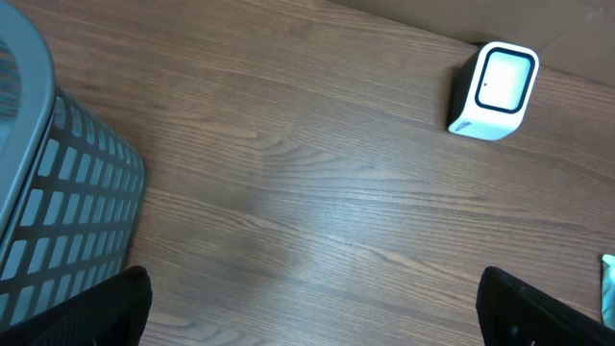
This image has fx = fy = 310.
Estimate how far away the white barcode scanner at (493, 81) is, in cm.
43.3
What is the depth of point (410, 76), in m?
0.513
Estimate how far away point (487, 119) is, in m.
0.446
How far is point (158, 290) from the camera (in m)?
0.433
